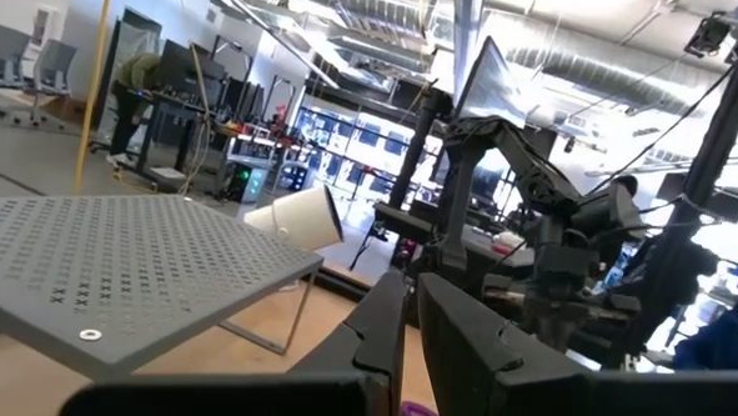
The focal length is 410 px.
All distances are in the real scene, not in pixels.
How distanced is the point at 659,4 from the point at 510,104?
2.870 meters

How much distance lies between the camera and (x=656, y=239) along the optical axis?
0.683 meters

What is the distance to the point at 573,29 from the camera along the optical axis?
12.579 ft

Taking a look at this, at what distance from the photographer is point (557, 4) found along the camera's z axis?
3609 millimetres

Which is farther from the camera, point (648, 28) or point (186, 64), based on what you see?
point (186, 64)

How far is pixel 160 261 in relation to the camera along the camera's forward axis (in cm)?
31.8

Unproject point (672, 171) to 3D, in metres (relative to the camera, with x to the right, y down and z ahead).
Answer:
(3.261, -0.389, 4.259)

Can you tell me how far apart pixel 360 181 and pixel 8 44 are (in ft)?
13.242

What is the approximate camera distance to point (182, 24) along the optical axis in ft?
16.270

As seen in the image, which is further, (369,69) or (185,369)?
(369,69)

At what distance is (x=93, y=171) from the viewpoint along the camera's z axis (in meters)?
3.995

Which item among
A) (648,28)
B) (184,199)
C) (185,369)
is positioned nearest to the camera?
(185,369)

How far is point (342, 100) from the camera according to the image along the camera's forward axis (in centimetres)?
519.7

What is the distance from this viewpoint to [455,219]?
2.553 ft

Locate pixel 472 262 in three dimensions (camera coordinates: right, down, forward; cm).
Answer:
(27.2, 14.5, 105.5)

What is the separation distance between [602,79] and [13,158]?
547.2 cm

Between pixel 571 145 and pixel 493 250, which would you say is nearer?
pixel 493 250

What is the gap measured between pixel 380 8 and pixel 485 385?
487.5cm

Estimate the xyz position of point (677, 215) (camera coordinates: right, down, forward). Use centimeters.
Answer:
(51.6, 1.3, 66.2)

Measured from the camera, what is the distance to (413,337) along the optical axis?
2.327ft

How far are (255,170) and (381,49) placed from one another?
2.222 metres

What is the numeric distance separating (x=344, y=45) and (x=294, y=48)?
2.104ft

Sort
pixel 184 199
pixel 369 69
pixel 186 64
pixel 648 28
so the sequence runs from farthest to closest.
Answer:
1. pixel 369 69
2. pixel 186 64
3. pixel 648 28
4. pixel 184 199
